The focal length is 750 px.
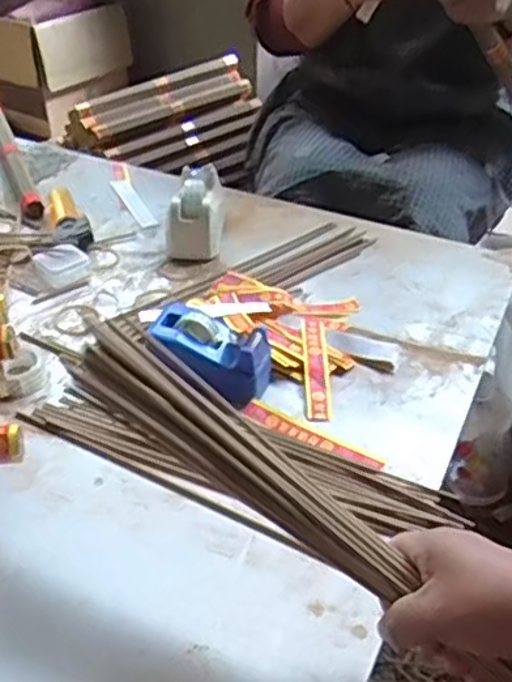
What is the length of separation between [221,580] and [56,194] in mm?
539

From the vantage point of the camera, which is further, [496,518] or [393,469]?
[496,518]

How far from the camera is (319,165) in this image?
3.025 feet

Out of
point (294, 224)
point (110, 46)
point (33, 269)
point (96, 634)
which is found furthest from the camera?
point (110, 46)

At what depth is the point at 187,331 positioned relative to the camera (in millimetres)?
612

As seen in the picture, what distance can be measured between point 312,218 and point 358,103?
312 millimetres

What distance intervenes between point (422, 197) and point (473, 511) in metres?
0.46

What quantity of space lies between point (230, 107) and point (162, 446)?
2.779 feet

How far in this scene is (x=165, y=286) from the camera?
749mm

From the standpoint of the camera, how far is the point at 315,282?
0.75 metres

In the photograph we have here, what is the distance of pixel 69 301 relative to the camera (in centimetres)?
73.4

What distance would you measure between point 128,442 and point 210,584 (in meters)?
0.15

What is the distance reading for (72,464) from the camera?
561 millimetres

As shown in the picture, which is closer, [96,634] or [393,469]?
[96,634]

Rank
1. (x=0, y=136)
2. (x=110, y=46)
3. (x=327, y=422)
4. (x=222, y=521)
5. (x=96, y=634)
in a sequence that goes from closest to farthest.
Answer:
(x=96, y=634)
(x=222, y=521)
(x=327, y=422)
(x=0, y=136)
(x=110, y=46)

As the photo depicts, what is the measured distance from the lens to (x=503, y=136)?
105.4cm

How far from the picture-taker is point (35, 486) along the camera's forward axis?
0.54m

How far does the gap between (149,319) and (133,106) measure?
65.0cm

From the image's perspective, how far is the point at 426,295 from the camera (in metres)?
0.74

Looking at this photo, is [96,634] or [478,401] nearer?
[96,634]

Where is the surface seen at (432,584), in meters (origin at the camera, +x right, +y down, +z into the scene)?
(0.089, 0.123, 0.368)

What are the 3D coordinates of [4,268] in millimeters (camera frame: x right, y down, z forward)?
(-250, -72, 752)

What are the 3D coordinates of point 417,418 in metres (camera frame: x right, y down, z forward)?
(0.131, 0.063, 0.603)
